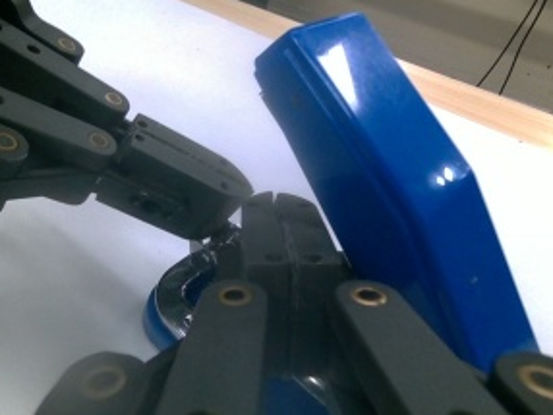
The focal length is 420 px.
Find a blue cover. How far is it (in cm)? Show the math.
Pixel: (389, 174)
Edge pixels: (335, 230), (465, 162)
Size in pixels = √((465 − 335)² + (230 − 162)²) = 147 px
True size ≈ 2.6 cm
Distance = focal length × true size / size in pixels = 420 × 2.6 / 147 = 7.4 cm
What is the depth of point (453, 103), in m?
0.317
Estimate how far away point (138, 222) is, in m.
0.178
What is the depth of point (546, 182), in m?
0.214
